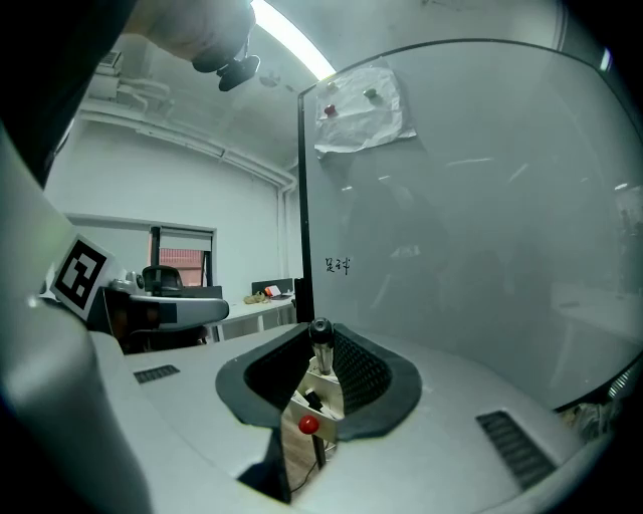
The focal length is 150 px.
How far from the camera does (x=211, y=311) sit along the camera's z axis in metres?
0.13

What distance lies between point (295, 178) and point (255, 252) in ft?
5.53

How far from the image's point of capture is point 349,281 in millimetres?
254

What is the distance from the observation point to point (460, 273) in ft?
0.54

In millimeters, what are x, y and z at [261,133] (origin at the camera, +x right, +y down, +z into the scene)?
(-1037, -2077, 2118)

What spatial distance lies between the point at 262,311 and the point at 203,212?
161.5 centimetres

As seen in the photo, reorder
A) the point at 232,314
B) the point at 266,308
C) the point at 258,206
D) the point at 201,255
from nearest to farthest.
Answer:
the point at 232,314 → the point at 266,308 → the point at 201,255 → the point at 258,206

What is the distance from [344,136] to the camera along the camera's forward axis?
0.865ft

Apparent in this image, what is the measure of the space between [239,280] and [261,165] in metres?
1.93

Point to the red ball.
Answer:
(308, 423)

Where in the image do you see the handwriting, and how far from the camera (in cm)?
[338,265], 26.6 cm

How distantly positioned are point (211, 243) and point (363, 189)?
7.980 feet

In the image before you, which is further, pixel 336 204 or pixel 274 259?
pixel 274 259

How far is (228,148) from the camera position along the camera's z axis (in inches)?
68.12

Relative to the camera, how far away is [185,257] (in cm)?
166.9

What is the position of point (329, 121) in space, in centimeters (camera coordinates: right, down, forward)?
(1.7, -30.1, 28.4)

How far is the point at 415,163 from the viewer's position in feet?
0.65

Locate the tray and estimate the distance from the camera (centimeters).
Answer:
(324, 390), 21.2 centimeters

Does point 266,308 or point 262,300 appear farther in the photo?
point 262,300

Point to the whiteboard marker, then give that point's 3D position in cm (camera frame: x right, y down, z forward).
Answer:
(322, 341), at (0.0, 6.2, 9.5)

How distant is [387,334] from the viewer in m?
0.21

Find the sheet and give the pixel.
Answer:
(362, 106)
